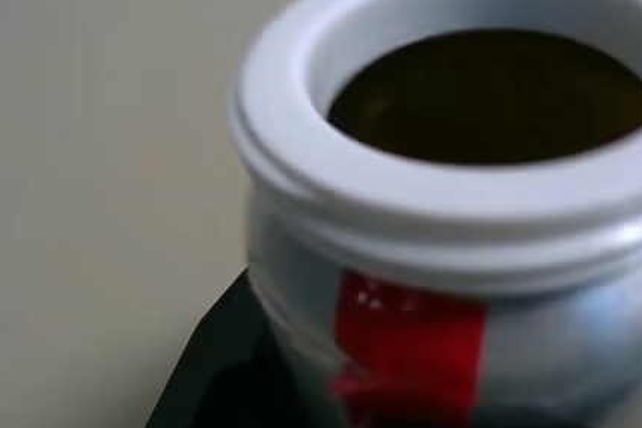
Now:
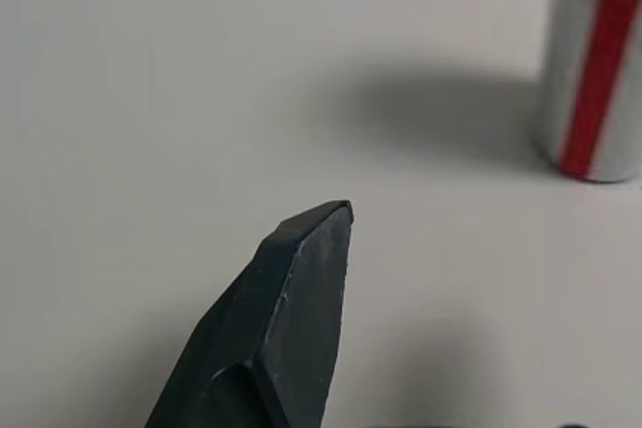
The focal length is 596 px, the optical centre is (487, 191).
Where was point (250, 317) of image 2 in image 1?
on the gripper
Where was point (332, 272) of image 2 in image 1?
on the gripper
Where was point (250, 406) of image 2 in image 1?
on the gripper
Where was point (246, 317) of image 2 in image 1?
on the gripper
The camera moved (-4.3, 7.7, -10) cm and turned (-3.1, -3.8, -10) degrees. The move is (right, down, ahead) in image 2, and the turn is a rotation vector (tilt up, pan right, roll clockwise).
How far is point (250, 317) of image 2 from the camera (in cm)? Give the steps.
In image 1: it moves with the camera, so can't triangulate
Estimated depth ≈ 8.3 cm
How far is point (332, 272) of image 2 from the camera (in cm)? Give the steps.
In image 1: it moves with the camera, so can't triangulate
Estimated depth ≈ 11.1 cm
